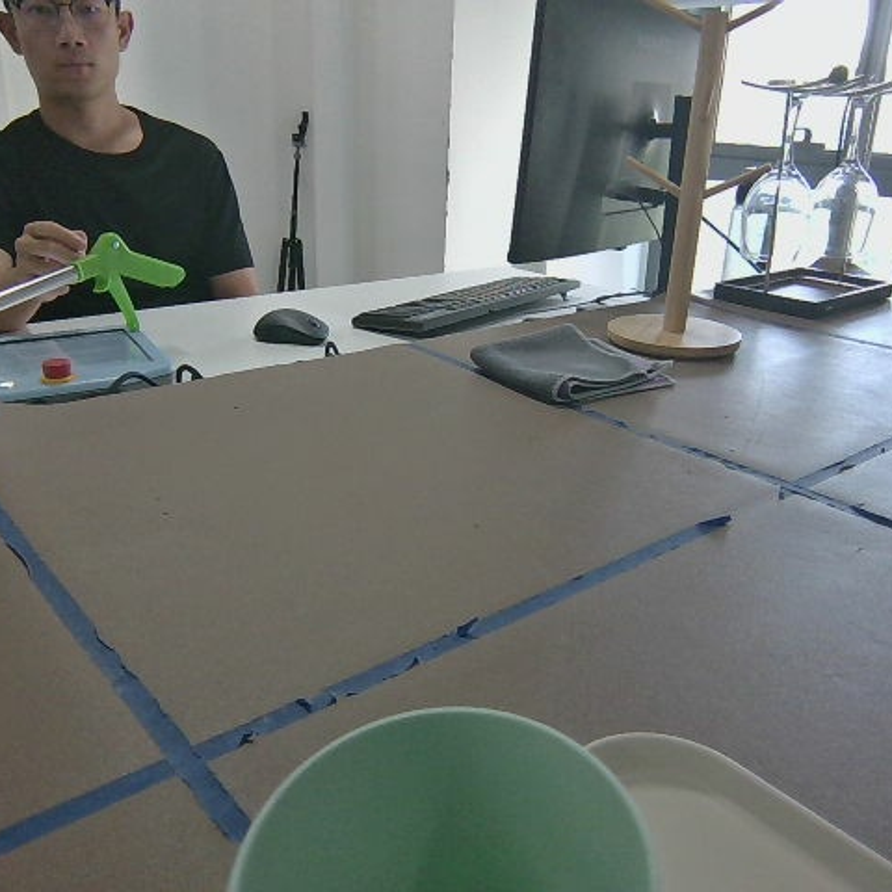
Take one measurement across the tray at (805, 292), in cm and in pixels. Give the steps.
Physical span ≈ 22.3 cm
Edge pixels: (714, 292), (891, 292)
Apparent span = 891 − 714 = 177 px
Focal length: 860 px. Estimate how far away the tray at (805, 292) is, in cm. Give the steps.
Depth = focal length × physical span / apparent span = 860 × 22.3 / 177 = 108.4 cm
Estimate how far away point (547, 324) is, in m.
0.91
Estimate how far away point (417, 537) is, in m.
0.46
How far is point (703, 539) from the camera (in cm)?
46.3
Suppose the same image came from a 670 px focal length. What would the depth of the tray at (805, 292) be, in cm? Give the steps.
Depth = focal length × physical span / apparent span = 670 × 22.3 / 177 = 84.4 cm
